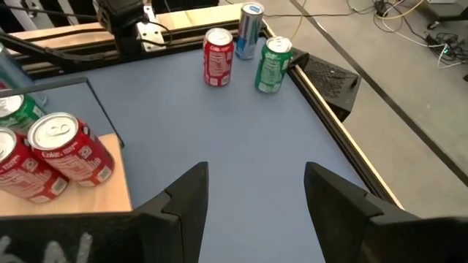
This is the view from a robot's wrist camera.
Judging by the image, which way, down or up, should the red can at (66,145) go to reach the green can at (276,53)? Up
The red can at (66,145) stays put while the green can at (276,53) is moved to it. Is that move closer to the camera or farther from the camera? Closer
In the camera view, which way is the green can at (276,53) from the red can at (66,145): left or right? Right
